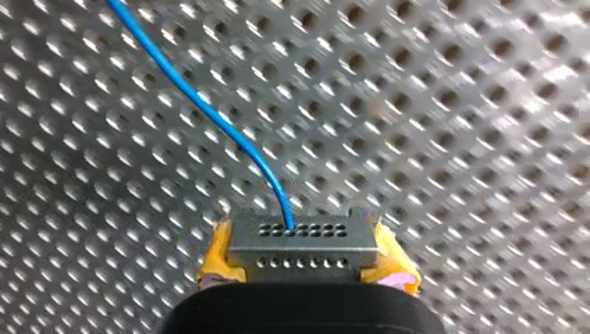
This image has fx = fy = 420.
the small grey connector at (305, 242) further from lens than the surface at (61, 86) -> No
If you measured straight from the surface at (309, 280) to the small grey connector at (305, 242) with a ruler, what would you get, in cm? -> 1.1 centimeters
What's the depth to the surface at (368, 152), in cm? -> 20.3 centimeters
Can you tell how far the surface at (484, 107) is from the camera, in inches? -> 7.3 inches
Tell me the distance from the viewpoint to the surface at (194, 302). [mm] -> 87 millimeters
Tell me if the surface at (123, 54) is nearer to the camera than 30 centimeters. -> Yes
